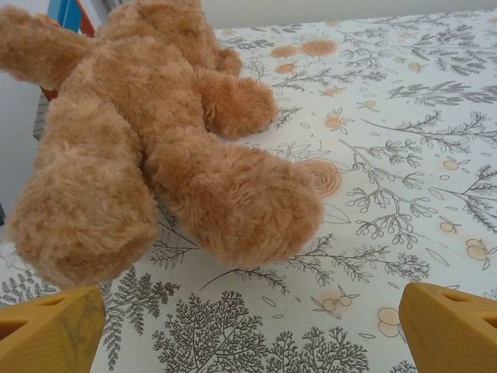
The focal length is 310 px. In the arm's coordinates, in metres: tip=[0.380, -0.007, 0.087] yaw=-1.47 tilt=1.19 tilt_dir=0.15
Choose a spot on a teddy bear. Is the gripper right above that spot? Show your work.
Teddy bear: pixel (151, 102)
Spot straight below the gripper: (272, 364)
Offset right in the picture ~ -0.066 m
Offset up in the picture ~ 0.141 m
Picture right, in the arm's axes = (cos(yaw), sin(yaw)) = (cos(-1.47), sin(-1.47)) = (0.101, -0.995)
Picture up, in the arm's axes = (-sin(yaw), cos(yaw)) = (0.995, 0.101)
Move = offset right * picture right + offset up * picture up = -0.066 * (0.101, -0.995) + 0.141 * (0.995, 0.101) = (0.134, 0.080) m
Goal = tip + move = (0.380, -0.007) + (0.134, 0.080) = (0.514, 0.073) m
Length of the move = sqrt(0.134**2 + 0.080**2) = 0.156 m
Lined up (within 0.02 m)? 0.156 >= 0.02, so no
